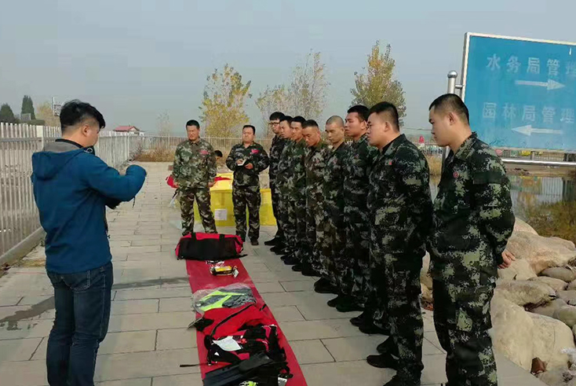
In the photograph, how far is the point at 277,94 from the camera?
97.3 feet

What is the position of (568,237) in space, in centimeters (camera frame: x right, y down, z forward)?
(567, 89, 923)

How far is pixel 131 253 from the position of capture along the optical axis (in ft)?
21.3

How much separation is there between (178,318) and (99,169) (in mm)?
2165

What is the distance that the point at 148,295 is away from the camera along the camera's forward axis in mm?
4727

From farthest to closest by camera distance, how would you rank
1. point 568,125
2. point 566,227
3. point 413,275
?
point 566,227 > point 568,125 > point 413,275

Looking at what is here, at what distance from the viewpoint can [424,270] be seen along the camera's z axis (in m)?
5.38

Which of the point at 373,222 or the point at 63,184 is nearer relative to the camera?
the point at 63,184

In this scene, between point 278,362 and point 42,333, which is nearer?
point 278,362

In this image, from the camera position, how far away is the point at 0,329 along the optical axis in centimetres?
378

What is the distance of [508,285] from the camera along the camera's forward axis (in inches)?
212

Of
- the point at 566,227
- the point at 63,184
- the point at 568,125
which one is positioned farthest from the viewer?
the point at 566,227

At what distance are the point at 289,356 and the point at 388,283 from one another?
3.13 feet

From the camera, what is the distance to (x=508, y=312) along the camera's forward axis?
3.87 meters

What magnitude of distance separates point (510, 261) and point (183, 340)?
2480 mm

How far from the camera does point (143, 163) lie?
24722 millimetres

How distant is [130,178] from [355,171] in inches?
86.1

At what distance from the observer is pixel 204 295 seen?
4.54 m

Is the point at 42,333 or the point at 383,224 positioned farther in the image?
the point at 42,333

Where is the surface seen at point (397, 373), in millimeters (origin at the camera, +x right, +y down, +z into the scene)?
(706, 1159, 2938)

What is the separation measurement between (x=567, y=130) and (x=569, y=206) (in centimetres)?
731

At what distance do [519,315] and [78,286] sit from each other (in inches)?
135

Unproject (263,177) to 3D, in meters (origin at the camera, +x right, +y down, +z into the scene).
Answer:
(-0.79, -0.50, 14.67)
